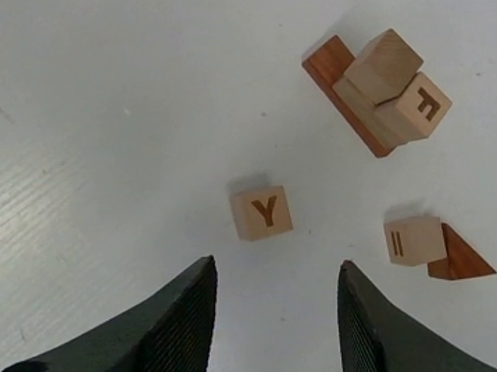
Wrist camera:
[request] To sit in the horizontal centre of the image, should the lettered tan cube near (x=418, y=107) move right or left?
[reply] left
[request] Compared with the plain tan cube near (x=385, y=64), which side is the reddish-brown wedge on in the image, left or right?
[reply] right
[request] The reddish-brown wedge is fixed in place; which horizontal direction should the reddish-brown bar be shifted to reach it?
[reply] right
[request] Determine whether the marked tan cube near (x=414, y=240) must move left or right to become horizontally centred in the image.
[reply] left
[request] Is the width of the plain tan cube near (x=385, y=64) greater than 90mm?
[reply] no
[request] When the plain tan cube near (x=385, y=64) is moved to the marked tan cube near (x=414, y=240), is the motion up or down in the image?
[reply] down
